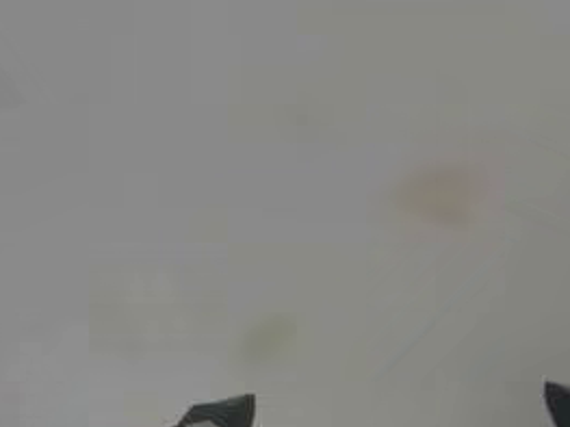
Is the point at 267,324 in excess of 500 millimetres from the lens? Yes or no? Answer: yes
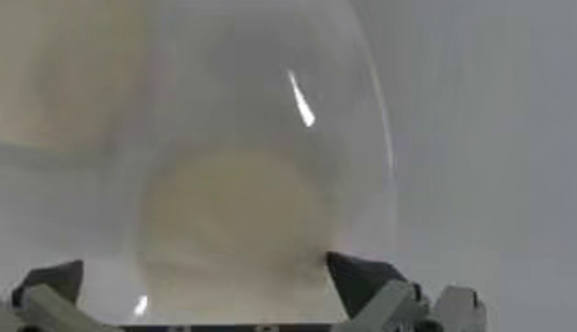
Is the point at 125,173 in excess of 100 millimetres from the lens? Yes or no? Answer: yes
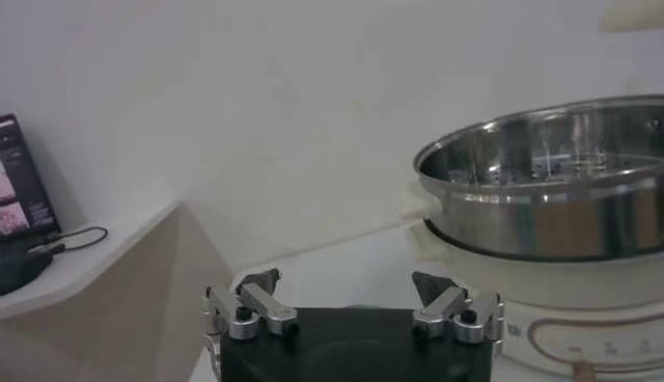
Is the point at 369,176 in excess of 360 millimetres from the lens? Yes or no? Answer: yes
